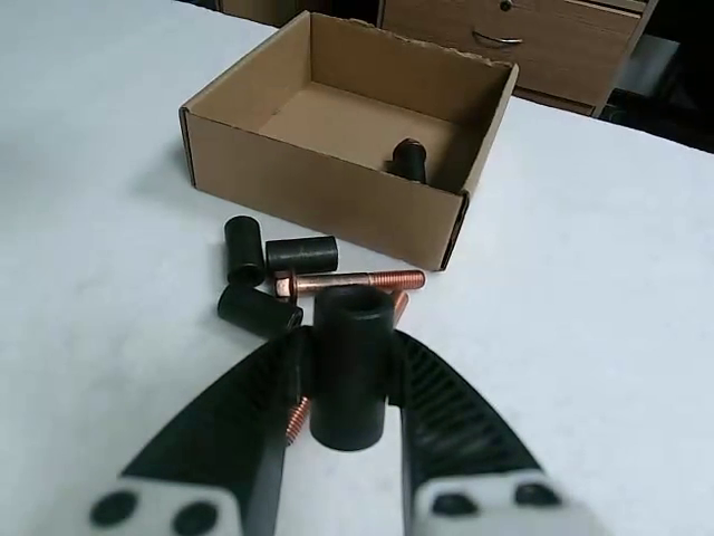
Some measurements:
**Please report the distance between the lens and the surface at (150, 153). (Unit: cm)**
30.7 centimeters

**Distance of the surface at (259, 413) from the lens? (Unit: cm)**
9.9 centimeters

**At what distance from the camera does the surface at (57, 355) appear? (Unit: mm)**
205 millimeters

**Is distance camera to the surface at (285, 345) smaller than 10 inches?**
yes

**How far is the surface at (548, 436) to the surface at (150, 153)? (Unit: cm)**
26.8 centimeters

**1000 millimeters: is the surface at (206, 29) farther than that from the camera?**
no

